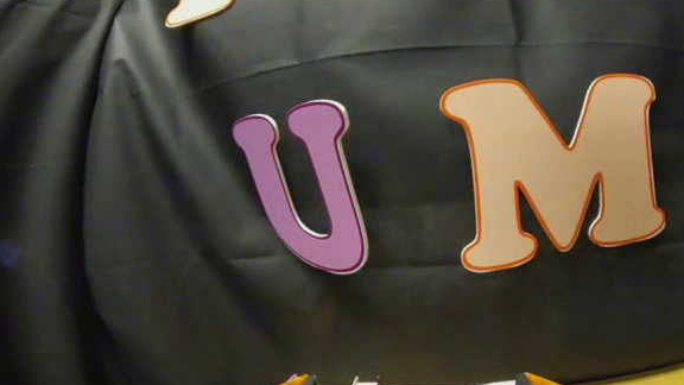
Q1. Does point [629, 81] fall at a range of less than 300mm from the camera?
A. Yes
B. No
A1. B

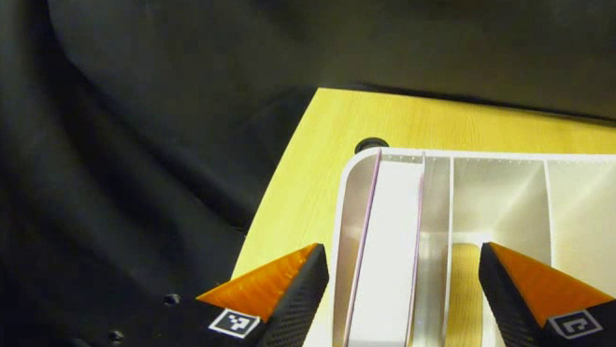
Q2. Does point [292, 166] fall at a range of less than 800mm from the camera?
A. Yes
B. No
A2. A

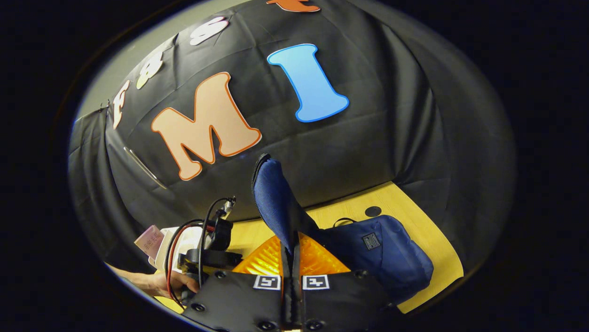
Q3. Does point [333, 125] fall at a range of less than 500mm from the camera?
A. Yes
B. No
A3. A

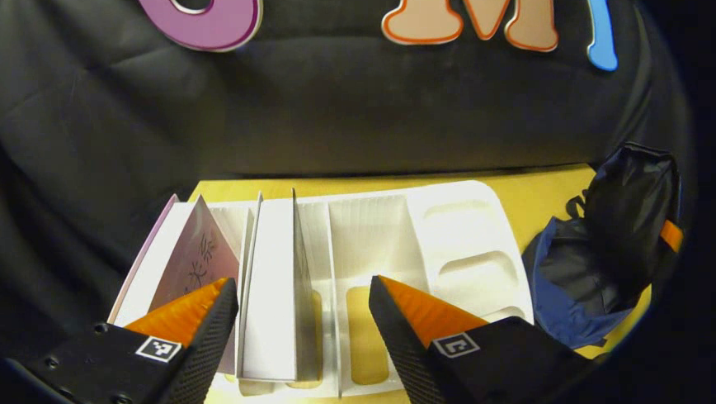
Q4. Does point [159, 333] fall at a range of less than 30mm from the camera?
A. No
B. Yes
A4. A

